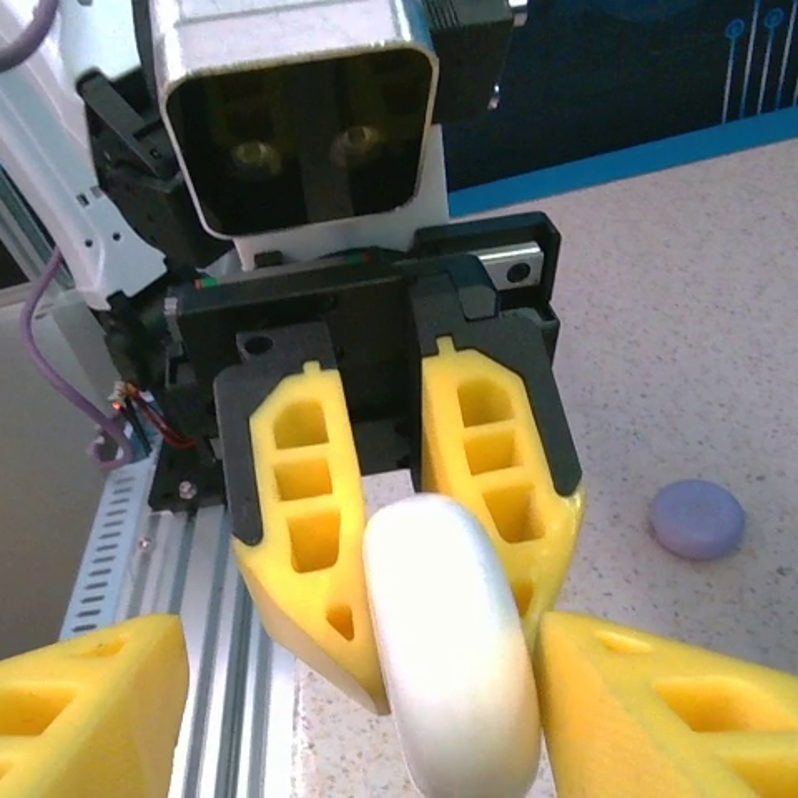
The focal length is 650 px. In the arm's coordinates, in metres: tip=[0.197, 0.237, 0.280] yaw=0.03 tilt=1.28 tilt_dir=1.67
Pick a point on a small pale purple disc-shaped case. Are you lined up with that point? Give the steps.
Small pale purple disc-shaped case: pixel (697, 517)
Spot straight below the gripper: (357, 647)
Offset right in the picture: about 0.141 m
Offset up in the picture: about 0.180 m
Picture right, in the arm's axes = (cos(yaw), sin(yaw)) = (cos(0.03), sin(0.03)) = (1.000, 0.030)
Picture up, in the arm's axes = (-sin(yaw), cos(yaw)) = (-0.030, 1.000)
Move = offset right * picture right + offset up * picture up = 0.141 * (1.000, 0.030) + 0.180 * (-0.030, 1.000) = (0.136, 0.184) m
New position = tip + move = (0.197, 0.237) + (0.136, 0.184) = (0.333, 0.421) m
Length of the move = sqrt(0.136^2 + 0.184^2) = 0.229 m
Lined up (within 0.02 m)? 0.229 >= 0.02, so no
